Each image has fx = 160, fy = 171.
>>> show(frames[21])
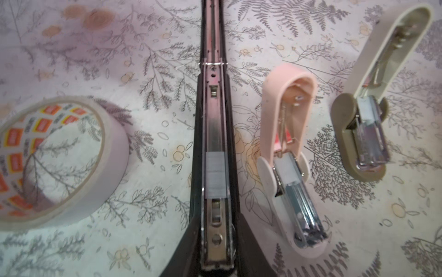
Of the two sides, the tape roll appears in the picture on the left.
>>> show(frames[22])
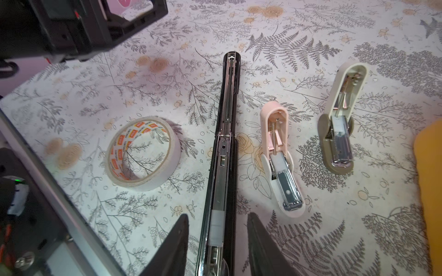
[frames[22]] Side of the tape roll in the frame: left.
